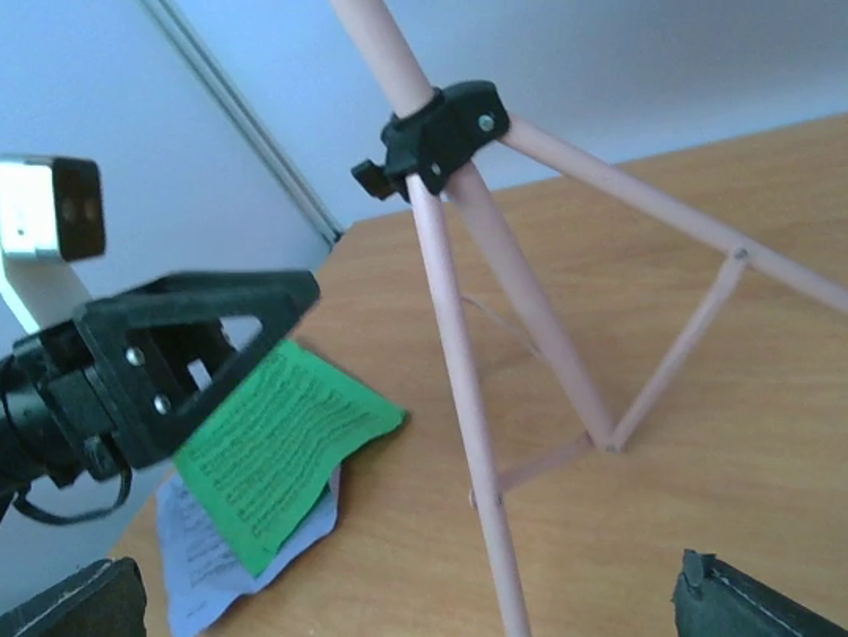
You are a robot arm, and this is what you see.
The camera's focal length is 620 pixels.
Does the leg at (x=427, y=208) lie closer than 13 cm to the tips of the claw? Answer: No.
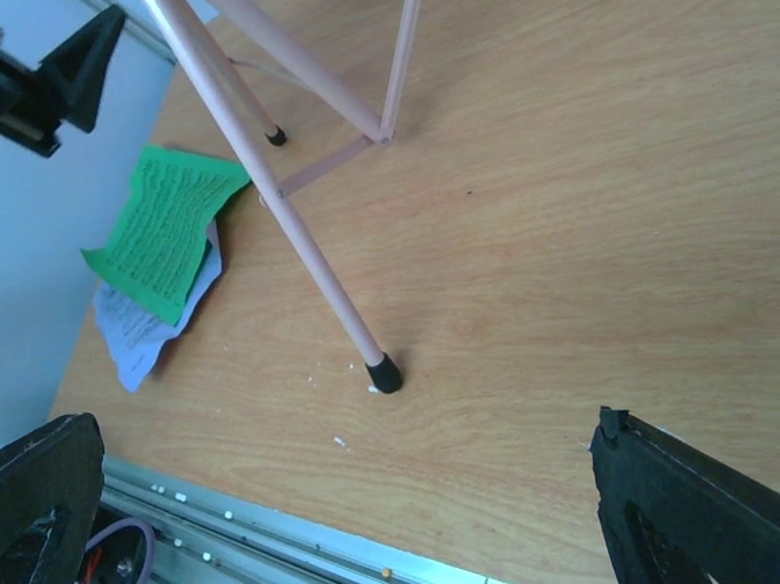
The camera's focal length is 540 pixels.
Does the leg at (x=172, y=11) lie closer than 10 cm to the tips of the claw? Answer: No.
